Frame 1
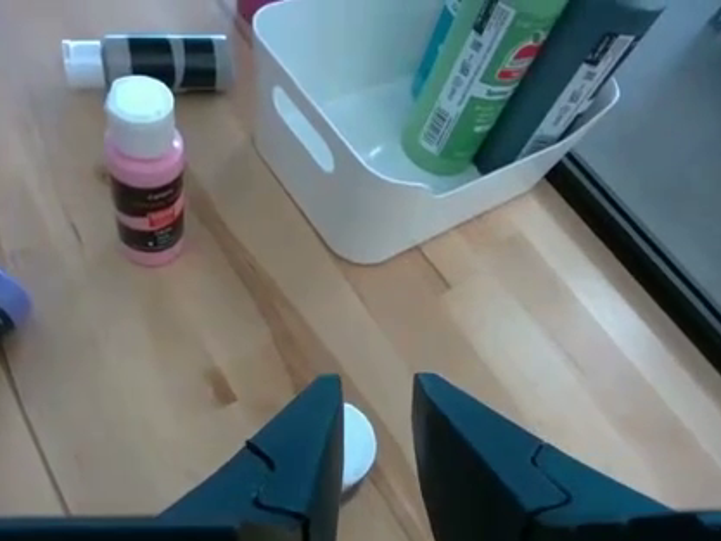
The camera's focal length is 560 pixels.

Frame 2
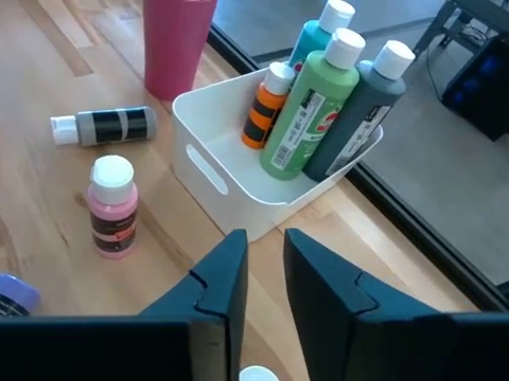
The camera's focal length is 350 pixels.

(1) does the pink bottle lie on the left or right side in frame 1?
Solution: Left
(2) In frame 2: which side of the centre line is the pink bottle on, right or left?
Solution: Left
